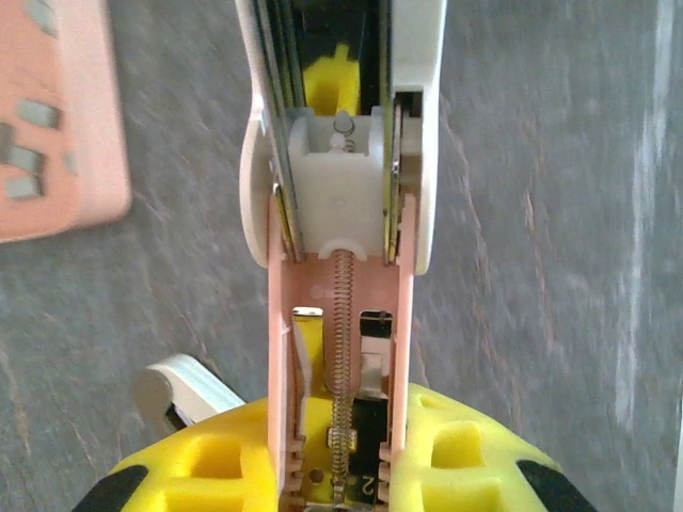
> How far off is the spot at pixel (312, 384) from whoever took this picture?
The depth is 3.0 inches.
> Range to the spot at pixel (368, 318)?
Roughly 3.0 inches from the viewpoint.
> Can you estimate how far the spot at pixel (490, 46) is from the spot at pixel (407, 489)?
The distance is about 7.7 inches.
> Report the point-to-point distance between the spot at pixel (312, 384) and the spot at pixel (61, 326).
Estimated: 10.6 inches.
> Please estimate how far the spot at pixel (320, 301) lies from the spot at pixel (294, 137).
Looks like 1.1 inches.
> Depth comparison between the spot at pixel (61, 326) and the spot at pixel (294, 137): which is farther?
Looks like the spot at pixel (61, 326).
> Guess how far the spot at pixel (407, 489) is from the lens.
That's 2.2 inches.
> Camera distance of the spot at pixel (490, 46)?
It's roughly 7.5 inches from the lens.
